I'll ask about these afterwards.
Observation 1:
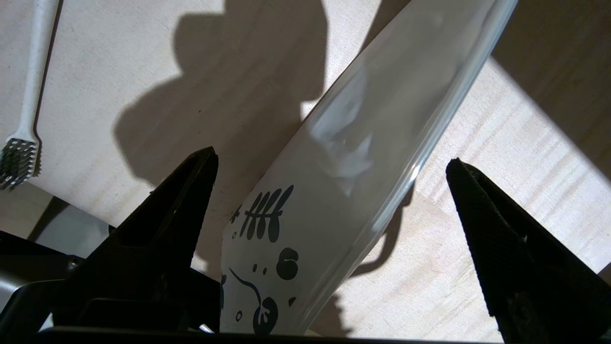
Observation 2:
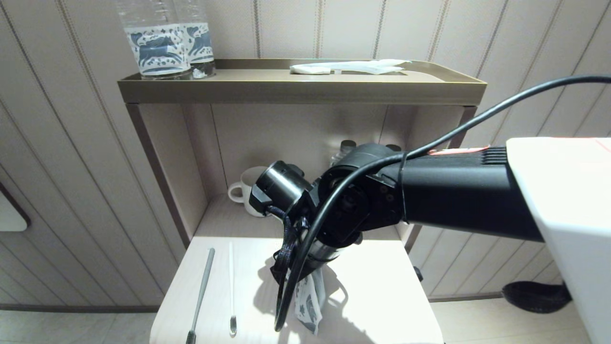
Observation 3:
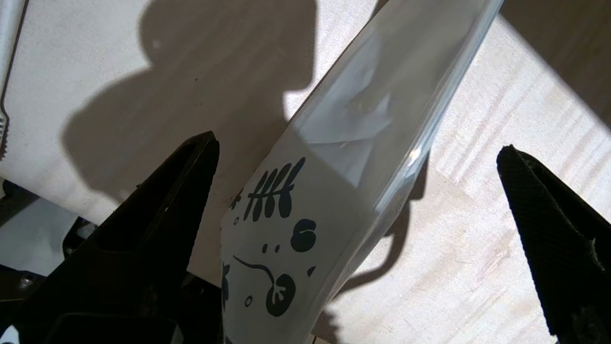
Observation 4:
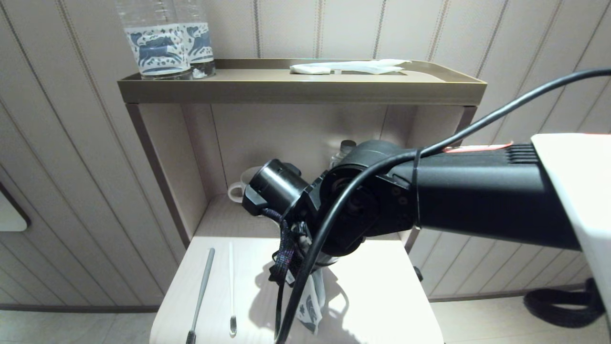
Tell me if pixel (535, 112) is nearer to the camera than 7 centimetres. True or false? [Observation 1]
false
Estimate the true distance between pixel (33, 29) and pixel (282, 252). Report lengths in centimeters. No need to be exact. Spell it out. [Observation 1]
fifteen centimetres
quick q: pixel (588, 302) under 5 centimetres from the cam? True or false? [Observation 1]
false
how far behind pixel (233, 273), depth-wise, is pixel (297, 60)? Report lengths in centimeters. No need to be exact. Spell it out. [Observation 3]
three centimetres
